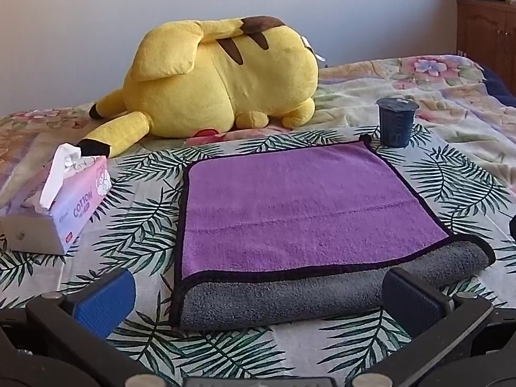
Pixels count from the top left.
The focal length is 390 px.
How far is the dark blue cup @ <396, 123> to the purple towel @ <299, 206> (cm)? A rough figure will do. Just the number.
24

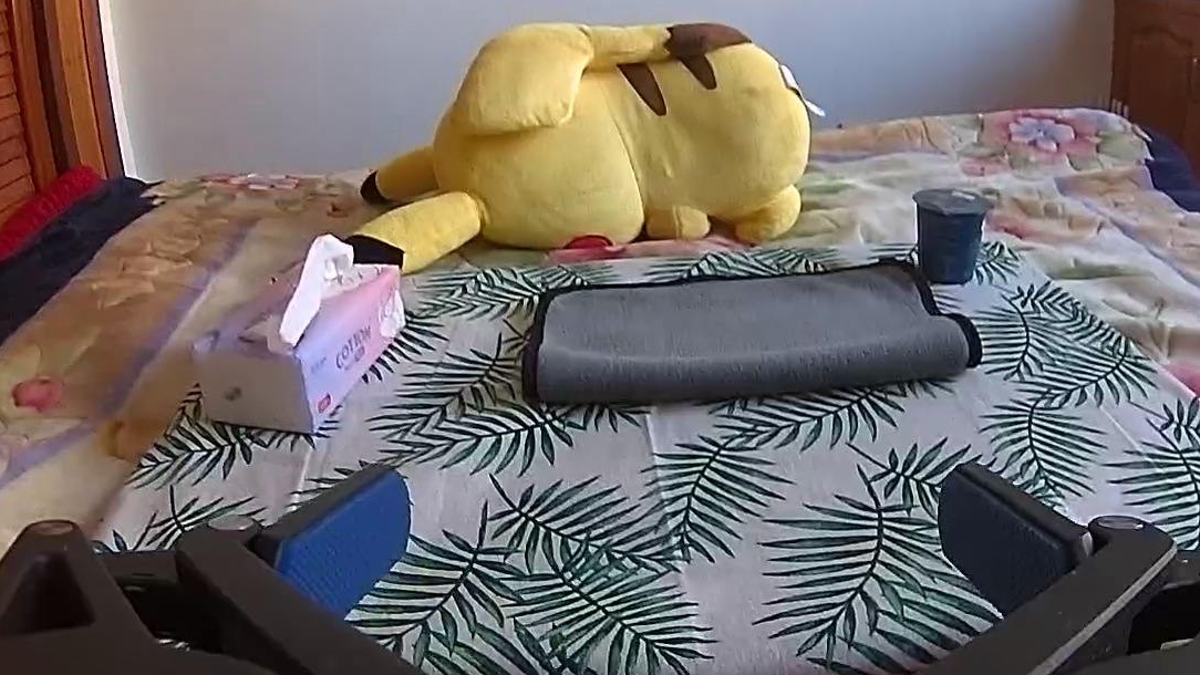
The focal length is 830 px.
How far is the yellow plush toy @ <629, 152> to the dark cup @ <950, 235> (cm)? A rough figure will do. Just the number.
33

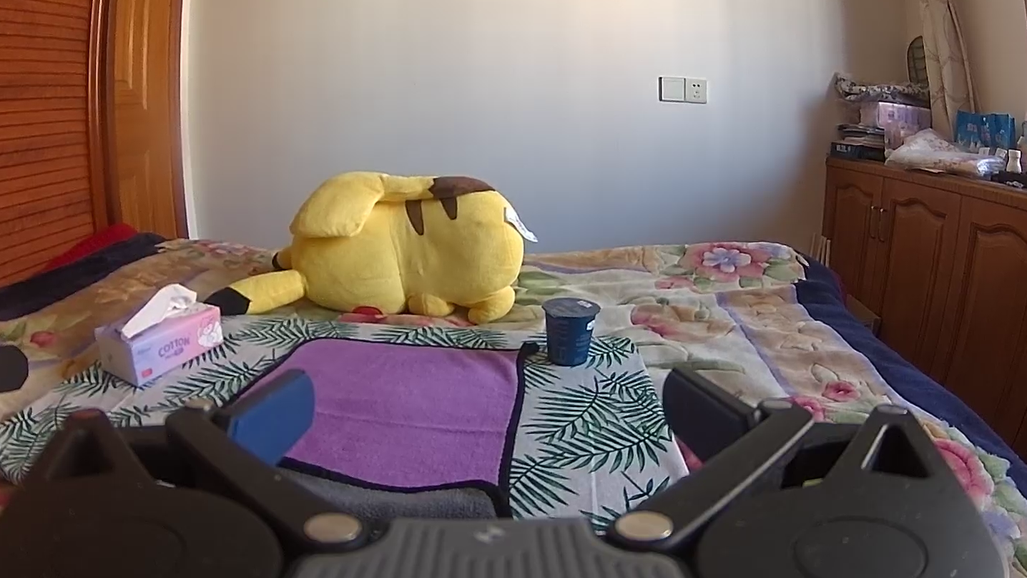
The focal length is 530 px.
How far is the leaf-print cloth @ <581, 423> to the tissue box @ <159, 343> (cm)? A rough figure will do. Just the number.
47

